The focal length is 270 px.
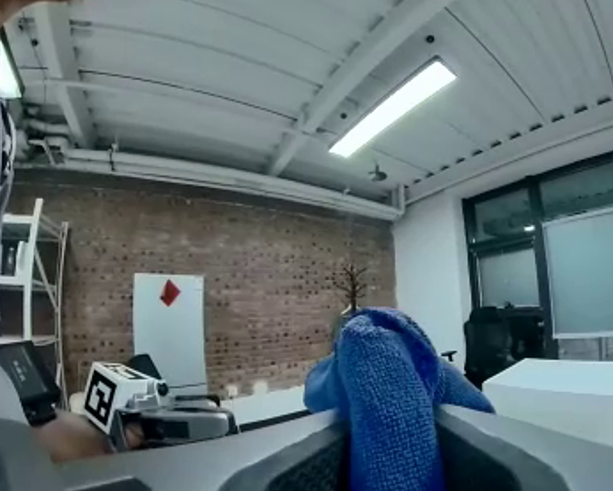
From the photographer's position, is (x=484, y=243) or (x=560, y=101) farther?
(x=484, y=243)

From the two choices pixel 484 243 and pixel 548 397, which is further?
pixel 484 243

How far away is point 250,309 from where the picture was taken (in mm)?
2938

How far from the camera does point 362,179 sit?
3.60 m

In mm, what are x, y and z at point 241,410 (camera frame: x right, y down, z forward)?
(-763, 1677, 2619)

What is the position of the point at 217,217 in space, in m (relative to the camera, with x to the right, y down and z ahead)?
(-0.963, -0.305, 3.013)

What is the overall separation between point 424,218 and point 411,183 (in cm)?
54.9

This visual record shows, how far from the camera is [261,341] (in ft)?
9.52

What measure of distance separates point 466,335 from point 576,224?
1.73 metres

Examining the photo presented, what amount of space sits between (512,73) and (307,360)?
3477 millimetres

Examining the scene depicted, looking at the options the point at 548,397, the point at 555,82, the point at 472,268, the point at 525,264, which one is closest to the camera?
the point at 548,397

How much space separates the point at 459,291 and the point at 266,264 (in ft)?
7.47

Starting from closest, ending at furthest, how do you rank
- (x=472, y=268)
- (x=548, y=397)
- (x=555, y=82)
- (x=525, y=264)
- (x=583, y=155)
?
(x=548, y=397) < (x=555, y=82) < (x=583, y=155) < (x=525, y=264) < (x=472, y=268)

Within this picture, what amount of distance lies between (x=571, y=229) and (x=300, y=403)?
3.59 m

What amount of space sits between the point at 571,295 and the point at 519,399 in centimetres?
251.8

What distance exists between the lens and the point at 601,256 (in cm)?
156.7

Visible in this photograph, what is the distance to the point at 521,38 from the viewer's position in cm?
118.4

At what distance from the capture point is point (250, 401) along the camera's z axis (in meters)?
2.68

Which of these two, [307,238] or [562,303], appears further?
[307,238]

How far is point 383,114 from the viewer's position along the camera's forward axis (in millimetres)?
1755

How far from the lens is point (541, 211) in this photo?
7.285ft

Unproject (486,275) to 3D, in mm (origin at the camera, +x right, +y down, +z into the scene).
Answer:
(2169, 345, 2765)

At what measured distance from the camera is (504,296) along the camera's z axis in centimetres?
250.4
